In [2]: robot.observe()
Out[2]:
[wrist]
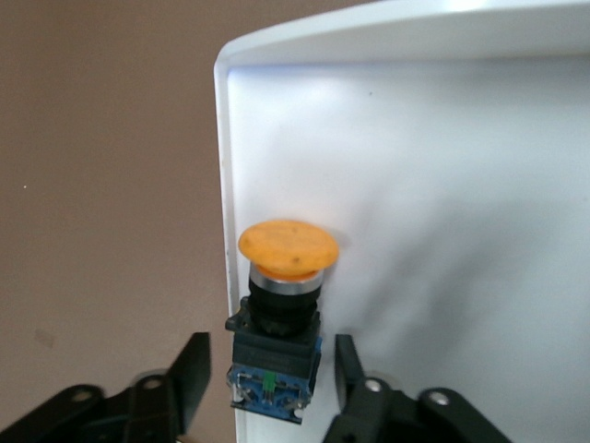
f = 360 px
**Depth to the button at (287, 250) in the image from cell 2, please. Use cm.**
13.3

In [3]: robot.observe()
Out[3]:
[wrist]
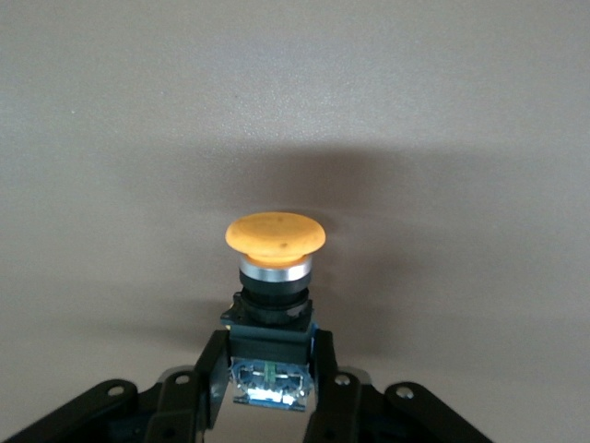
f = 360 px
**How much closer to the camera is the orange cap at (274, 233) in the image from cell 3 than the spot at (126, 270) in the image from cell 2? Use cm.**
29.6

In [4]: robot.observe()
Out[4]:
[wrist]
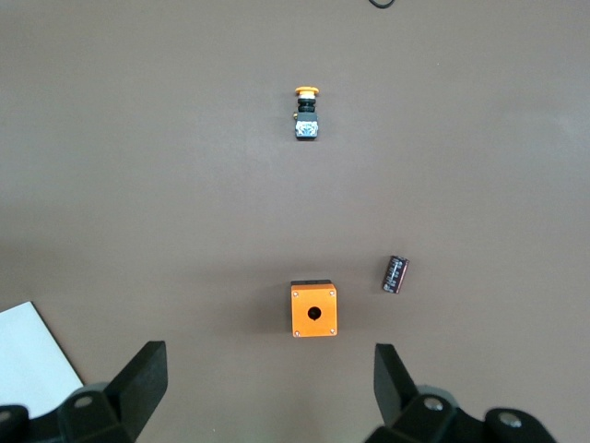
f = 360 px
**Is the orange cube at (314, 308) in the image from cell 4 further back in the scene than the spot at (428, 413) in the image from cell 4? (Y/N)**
Y.

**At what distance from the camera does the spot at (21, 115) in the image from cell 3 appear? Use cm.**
17.7

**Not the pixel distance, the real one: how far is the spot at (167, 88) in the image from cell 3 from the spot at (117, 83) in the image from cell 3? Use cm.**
2.5

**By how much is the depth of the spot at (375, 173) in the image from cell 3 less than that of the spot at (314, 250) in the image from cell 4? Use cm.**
45.7

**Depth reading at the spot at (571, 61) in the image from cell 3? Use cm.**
15.4

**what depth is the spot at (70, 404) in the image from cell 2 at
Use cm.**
10.2

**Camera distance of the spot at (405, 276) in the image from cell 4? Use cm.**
63.7

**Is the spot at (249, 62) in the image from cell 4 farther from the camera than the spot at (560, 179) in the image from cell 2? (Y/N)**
Y.

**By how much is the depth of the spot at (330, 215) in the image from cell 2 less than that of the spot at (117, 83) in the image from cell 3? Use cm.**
2.2

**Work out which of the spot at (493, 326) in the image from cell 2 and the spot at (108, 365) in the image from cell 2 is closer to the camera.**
spot at (493, 326) in the image from cell 2

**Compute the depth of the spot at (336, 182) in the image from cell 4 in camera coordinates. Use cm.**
61.8

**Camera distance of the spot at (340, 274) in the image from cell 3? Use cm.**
18.1

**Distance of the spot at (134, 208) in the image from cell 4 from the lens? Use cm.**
60.8

